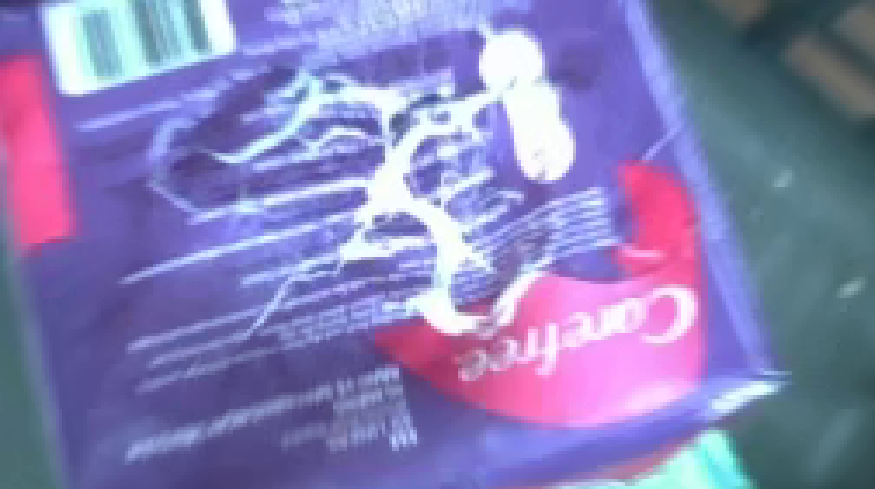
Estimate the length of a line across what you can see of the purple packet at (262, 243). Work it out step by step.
Real size: about 12.9 cm
Opposite edges: (28, 314), (682, 116)
Size in pixels = sqrt((682 - 28)^2 + (314 - 116)^2) = 683 px
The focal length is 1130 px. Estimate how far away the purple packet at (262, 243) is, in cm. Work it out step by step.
Distance = focal length * real size / size in pixels = 1130 * 12.9 / 683 = 21.3 cm
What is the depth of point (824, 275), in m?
0.280
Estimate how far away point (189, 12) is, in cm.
21.1
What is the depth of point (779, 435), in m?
0.278
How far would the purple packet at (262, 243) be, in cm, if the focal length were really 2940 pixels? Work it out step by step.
Distance = focal length * real size / size in pixels = 2940 * 12.9 / 683 = 55.5 cm
